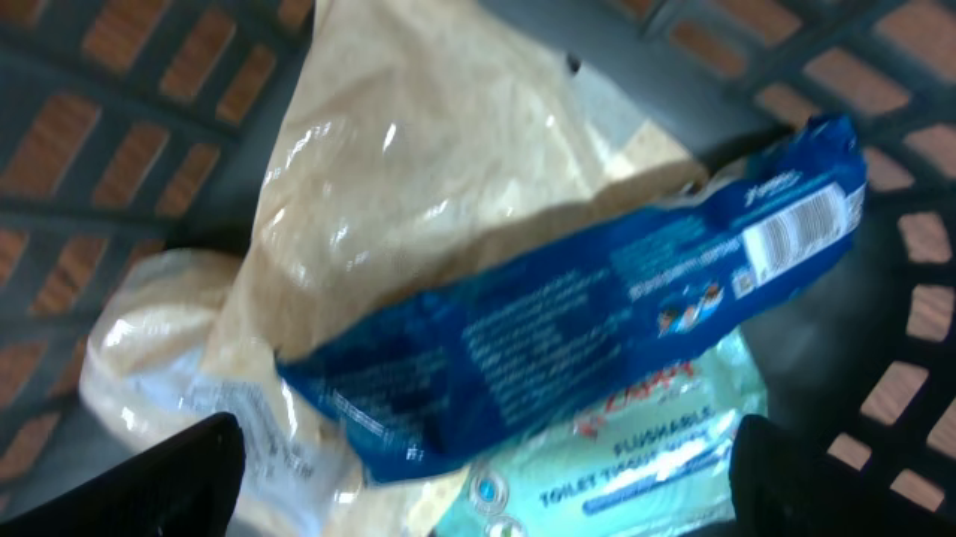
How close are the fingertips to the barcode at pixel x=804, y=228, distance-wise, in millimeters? Around 117mm to the barcode at pixel x=804, y=228.
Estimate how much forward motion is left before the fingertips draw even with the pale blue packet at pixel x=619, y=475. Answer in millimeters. The pale blue packet at pixel x=619, y=475: 42mm.
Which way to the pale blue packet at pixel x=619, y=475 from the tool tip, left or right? The answer is right.
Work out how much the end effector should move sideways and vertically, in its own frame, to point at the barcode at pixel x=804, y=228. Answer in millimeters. It's 97mm right and 20mm up.
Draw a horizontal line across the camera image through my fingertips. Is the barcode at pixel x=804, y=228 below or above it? The barcode at pixel x=804, y=228 appears above the fingertips in the camera image.
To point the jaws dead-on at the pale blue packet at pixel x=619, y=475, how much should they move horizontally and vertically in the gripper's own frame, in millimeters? Shift 47mm right and 58mm down.
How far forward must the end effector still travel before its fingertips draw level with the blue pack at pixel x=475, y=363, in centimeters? Around 3.9cm forward.
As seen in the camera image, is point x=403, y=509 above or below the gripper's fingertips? Point x=403, y=509 appears below the gripper's fingertips in the camera image.
